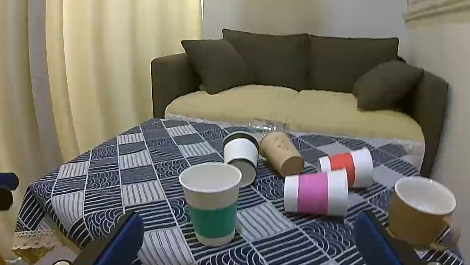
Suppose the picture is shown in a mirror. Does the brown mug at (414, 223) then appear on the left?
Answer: yes
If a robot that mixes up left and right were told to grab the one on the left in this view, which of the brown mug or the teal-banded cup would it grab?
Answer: the brown mug
